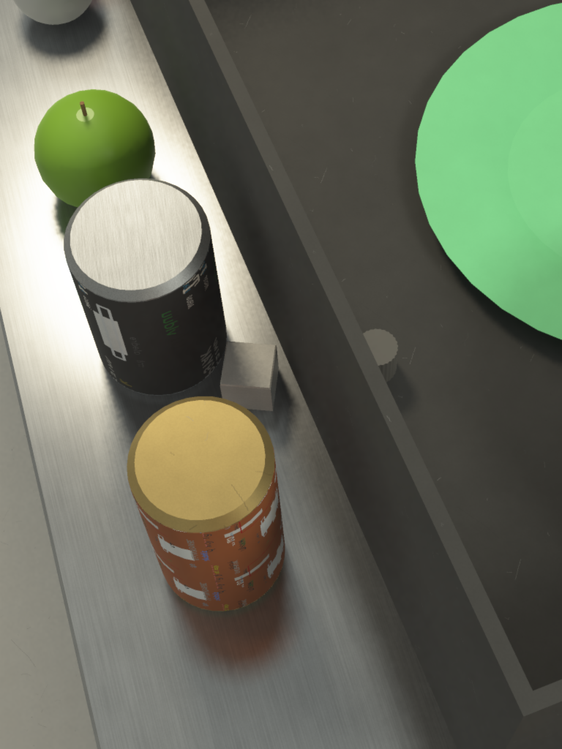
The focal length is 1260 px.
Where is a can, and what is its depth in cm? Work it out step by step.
Pixel: (209, 501)
Edge pixels: (145, 525), (277, 481)
Apparent span = √((277 − 145)² + (525 − 481)²) = 139 px
True span ≈ 6.3 cm
Depth = focal length × true span ÷ apparent span = 1260 × 6.3 ÷ 139 = 57.1 cm
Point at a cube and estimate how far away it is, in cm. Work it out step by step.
Pixel: (250, 374)
Edge pixels: (221, 371), (277, 379)
Apparent span = √((277 − 221)² + (379 − 371)²) = 57 px
True span ≈ 3.0 cm
Depth = focal length × true span ÷ apparent span = 1260 × 3.0 ÷ 57 = 66.3 cm
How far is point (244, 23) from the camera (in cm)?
83.4
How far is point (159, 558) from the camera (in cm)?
61.4
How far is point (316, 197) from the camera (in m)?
0.77
